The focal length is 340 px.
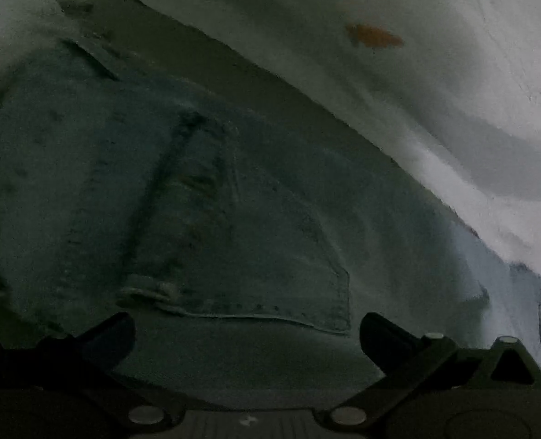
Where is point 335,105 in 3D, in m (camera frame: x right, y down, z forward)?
(0.091, -0.158, 0.451)

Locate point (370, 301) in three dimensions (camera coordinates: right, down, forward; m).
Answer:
(0.094, 0.076, 0.302)

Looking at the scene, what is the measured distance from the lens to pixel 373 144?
0.482m

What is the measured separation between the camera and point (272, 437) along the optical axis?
5.2 centimetres

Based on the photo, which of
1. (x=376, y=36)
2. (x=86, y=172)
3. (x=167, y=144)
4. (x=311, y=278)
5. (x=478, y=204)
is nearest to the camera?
(x=86, y=172)

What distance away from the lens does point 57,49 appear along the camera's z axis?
0.165 m

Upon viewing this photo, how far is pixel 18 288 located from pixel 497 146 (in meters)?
0.564

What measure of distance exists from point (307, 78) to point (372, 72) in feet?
0.287

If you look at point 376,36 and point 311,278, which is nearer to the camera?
point 311,278

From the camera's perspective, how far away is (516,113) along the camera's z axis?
365 millimetres

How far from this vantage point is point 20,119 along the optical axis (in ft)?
0.489

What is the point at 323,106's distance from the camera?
453 millimetres

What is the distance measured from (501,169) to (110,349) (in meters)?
0.561

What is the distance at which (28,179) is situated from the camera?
0.489 ft

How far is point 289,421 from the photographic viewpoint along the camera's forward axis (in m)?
0.056

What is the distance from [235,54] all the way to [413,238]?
329 millimetres

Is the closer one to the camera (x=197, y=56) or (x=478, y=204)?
(x=197, y=56)

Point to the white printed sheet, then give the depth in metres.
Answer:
(407, 39), 0.346 metres
